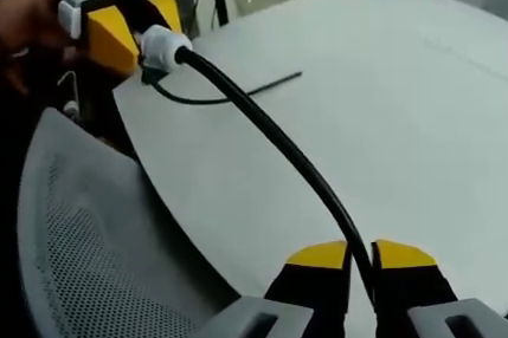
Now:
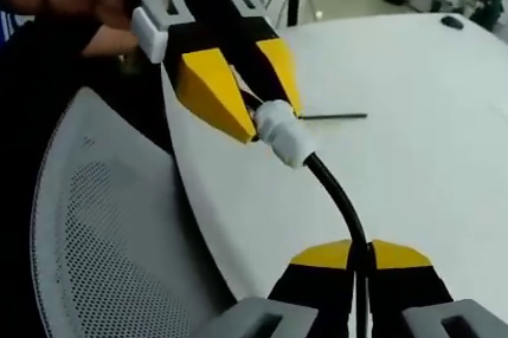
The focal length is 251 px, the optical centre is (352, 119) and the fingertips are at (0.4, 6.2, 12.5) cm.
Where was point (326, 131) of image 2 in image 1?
[265, 97]
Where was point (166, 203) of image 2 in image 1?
[140, 206]
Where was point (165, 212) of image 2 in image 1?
[141, 214]
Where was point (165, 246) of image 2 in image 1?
[145, 242]
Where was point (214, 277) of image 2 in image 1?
[204, 270]
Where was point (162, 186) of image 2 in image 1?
[133, 190]
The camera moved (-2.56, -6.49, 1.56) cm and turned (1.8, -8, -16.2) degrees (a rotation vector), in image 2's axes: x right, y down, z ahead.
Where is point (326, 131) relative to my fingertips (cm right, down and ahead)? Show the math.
Same point in image 1: (265, 97)
Lens distortion: small
With the camera's turn undone = (265, 97) rotated by (-1.8, 8, 16.2) degrees = (310, 88)
Shift in y = 88 − 131 = -43 px
Pixels from centre = 88 − 119 = -31 px
Depth = (focal length × move down − pixels from centre × move ahead) ÷ shift = (251 × (-6.49) − (-31) × 1.56) ÷ (-43) = (-1628.99 − (-48.36)) ÷ (-43) = -1580.63 ÷ (-43) = 36.8 cm
Right of the camera = (x − centre x) × depth ÷ focal length = (326 − 352) × 36.8 ÷ 251 = -3.8 cm
Down from the camera = (y − centre y) × depth ÷ focal length = (131 − 119) × 36.8 ÷ 251 = 1.8 cm
From the fingertips = (right, down, depth) − fingertips = (-3.8, 1.8, 36.8) − (0.4, 6.2, 12.5) = (-4.2, -4.4, 24.3) cm
Between the fingers? no
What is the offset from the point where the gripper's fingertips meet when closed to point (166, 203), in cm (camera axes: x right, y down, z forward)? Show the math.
Same point in image 1: (140, 206)
Lens distortion: too large to triangulate
Estimated depth ≈ 21.9 cm
Right of the camera ≈ -21.4 cm
Down from the camera ≈ 9.7 cm
From the fingertips = (right, down, depth) − fingertips = (-21.4, 9.7, 21.9) − (0.4, 6.2, 12.5) = (-21.8, 3.5, 9.4) cm
Between the fingers? no
